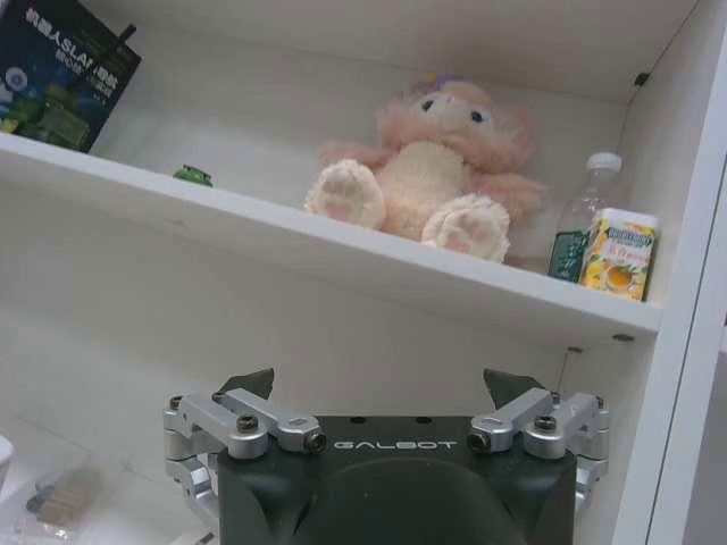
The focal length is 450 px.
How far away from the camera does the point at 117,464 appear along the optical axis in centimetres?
59.5

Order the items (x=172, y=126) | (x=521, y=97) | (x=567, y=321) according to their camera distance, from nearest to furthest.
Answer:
1. (x=567, y=321)
2. (x=521, y=97)
3. (x=172, y=126)

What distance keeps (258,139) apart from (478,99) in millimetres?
339

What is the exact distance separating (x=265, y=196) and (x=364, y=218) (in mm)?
309

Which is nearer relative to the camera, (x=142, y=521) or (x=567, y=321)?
(x=567, y=321)

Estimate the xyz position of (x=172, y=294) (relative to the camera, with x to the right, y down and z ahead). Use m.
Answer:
(-0.271, 0.027, 0.650)

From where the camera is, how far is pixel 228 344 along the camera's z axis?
616 millimetres

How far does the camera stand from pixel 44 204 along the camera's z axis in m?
0.731

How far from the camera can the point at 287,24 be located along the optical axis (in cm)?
65.5

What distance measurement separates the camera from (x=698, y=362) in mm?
297

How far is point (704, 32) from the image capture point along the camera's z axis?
0.389 meters

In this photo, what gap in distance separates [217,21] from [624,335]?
719 millimetres

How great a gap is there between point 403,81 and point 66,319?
2.050 feet

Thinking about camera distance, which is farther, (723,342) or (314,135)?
(314,135)

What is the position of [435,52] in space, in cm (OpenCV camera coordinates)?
(10.8, -30.8, 60.9)

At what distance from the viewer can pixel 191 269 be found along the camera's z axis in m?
0.652

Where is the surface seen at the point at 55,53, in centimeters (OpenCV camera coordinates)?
(-44.3, -32.7, 64.8)

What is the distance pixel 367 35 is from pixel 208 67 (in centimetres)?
28.5

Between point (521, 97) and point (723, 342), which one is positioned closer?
point (723, 342)

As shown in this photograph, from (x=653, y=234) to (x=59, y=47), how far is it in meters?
0.797

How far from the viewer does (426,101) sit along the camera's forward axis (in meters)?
0.516

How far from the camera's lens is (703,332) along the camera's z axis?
300 millimetres

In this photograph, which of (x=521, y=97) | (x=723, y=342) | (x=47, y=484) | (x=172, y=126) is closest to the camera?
(x=723, y=342)
